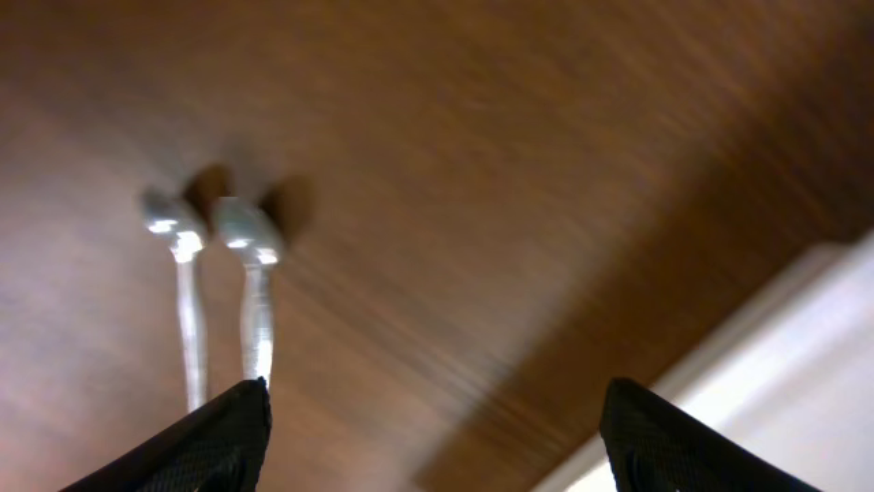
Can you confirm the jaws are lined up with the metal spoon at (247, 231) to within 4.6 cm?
No
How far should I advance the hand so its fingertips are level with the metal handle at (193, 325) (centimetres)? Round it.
Roughly 12 cm
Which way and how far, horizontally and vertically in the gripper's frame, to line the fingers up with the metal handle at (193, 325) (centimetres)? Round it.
13 cm to the left, 7 cm down
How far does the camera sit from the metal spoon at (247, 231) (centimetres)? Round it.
Roughly 20 cm
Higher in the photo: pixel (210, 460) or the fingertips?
The fingertips
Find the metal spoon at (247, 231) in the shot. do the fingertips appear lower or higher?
Lower
